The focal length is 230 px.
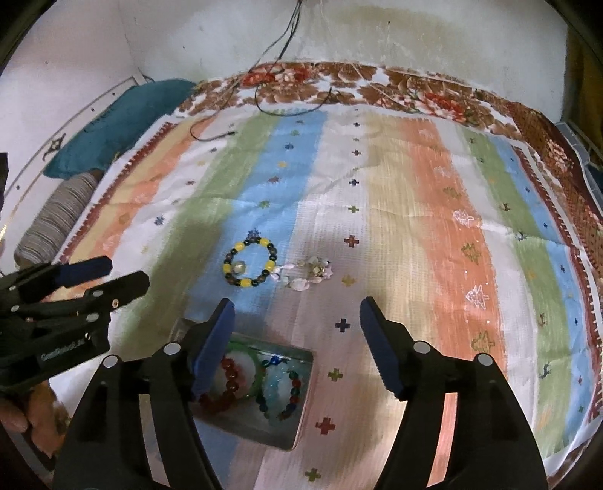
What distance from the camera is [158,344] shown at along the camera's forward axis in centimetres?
23.4

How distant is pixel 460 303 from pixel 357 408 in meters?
0.178

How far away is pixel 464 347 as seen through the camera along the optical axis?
0.667 feet

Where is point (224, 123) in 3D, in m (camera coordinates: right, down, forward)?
(-0.217, -0.346, 0.562)

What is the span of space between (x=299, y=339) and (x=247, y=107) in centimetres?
67.0

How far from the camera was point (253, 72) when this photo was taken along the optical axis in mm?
722

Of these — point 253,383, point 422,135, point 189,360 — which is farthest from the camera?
point 422,135

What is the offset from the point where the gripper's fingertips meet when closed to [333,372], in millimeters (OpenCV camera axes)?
(33, 94, 84)

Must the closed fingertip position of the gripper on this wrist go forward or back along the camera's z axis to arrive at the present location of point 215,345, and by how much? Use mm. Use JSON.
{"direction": "back", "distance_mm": 42}

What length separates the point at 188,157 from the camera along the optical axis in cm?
48.1

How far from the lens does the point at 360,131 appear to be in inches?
18.55

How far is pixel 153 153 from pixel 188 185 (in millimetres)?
282

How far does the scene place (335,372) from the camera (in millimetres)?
212

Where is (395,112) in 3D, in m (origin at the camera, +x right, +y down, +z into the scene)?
(0.267, -0.378, 0.535)

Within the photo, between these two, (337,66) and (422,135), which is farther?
(337,66)

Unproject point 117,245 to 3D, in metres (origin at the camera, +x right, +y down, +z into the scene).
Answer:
(-0.350, -0.002, 0.341)

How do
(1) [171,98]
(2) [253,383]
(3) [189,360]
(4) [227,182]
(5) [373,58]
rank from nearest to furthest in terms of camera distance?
1. (3) [189,360]
2. (2) [253,383]
3. (4) [227,182]
4. (5) [373,58]
5. (1) [171,98]

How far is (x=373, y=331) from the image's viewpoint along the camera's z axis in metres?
0.099

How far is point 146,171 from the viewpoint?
483mm

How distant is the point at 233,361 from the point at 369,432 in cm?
16.2

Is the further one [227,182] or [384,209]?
[227,182]

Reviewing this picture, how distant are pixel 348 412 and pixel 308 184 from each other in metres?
0.332

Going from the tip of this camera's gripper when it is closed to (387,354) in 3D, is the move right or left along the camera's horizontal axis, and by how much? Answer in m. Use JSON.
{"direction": "right", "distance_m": 0.033}

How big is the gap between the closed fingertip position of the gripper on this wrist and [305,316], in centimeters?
13.0

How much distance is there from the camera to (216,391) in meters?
0.201

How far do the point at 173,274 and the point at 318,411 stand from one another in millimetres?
260

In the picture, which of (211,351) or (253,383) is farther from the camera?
(253,383)
